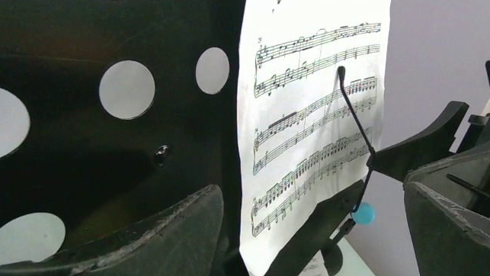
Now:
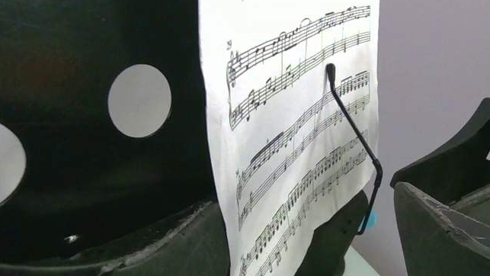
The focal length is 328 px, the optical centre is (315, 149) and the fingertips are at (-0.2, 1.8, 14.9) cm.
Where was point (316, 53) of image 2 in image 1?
[329, 56]
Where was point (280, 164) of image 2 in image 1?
[292, 137]
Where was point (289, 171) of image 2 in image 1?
[299, 145]
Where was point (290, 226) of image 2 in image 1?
[296, 191]
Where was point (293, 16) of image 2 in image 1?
[312, 26]
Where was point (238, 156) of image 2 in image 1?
[258, 118]
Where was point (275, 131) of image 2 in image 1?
[290, 109]
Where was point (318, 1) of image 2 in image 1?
[334, 16]
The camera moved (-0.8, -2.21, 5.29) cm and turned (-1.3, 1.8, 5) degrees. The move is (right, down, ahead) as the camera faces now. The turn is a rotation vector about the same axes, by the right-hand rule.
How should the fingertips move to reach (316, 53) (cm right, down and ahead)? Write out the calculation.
Same point in image 1: (329, 56)
Lens distortion: too large to triangulate
Depth ≈ 19.5 cm
Right of the camera = (x - centre x) * depth / focal length = (316 - 315) * 19.5 / 328 = 0.1 cm
Down from the camera = (y - centre y) * depth / focal length = (53 - 149) * 19.5 / 328 = -5.7 cm
From the fingertips = (right, down, depth) - fingertips = (0.1, -5.7, 19.5) - (-0.2, 1.8, 14.9) = (0.3, -7.5, 4.6) cm
Would the fingertips close on that exact spot? no
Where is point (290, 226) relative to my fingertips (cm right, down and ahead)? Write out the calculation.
Same point in image 1: (296, 191)
Lens distortion: small
Without the rotation = (296, 191) rotated by (1.3, -1.8, -5) degrees = (289, 185)
Disparity in y = 185 - 226 = -41 px
Pixels from centre = 185 - 149 = 36 px
Depth = (focal length * move down - pixels from centre * move ahead) / disparity = (328 * (-2.21) - 36 * 5.29) / (-41) = (-724.88 - 190.44) / (-41) = -915.32 / (-41) = 22.3 cm
Right of the camera = (x - centre x) * depth / focal length = (290 - 315) * 22.3 / 328 = -1.7 cm
Down from the camera = (y - centre y) * depth / focal length = (226 - 149) * 22.3 / 328 = 5.2 cm
From the fingertips = (right, down, depth) - fingertips = (-1.7, 5.2, 22.3) - (-0.2, 1.8, 14.9) = (-1.5, 3.4, 7.4) cm
Would the fingertips close on that exact spot? no
